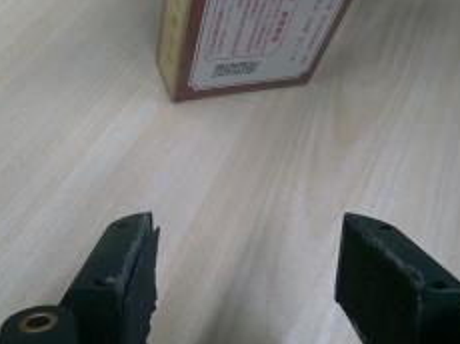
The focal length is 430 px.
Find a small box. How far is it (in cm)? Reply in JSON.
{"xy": [247, 29], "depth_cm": 13.8}
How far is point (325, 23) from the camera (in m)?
0.147
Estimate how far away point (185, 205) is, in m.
0.139
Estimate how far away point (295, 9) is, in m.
0.137
